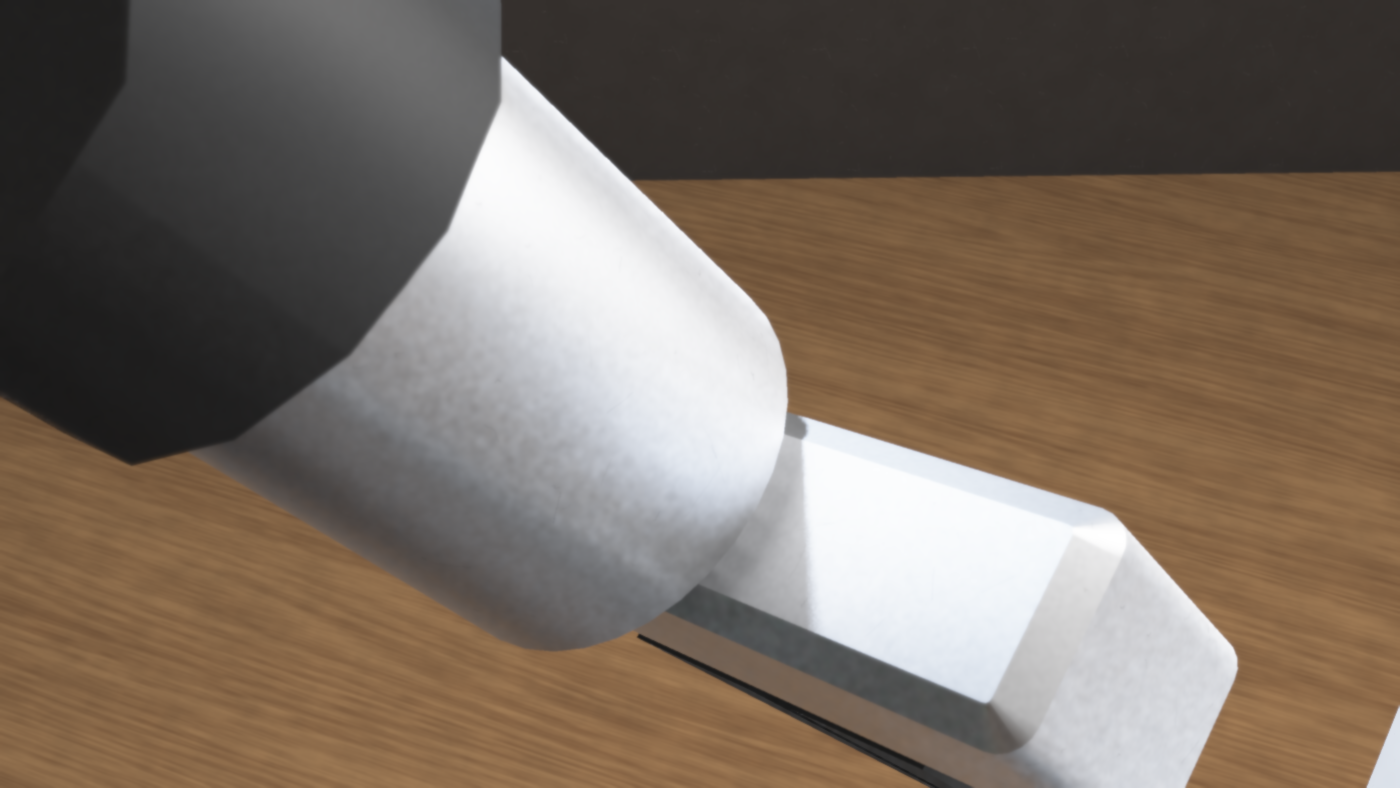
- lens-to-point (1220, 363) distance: 2.48 meters.
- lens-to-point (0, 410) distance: 2.34 meters.
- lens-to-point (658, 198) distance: 2.78 meters.
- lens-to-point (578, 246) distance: 0.17 meters.
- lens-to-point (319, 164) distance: 0.14 meters.
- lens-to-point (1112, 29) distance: 2.69 meters.
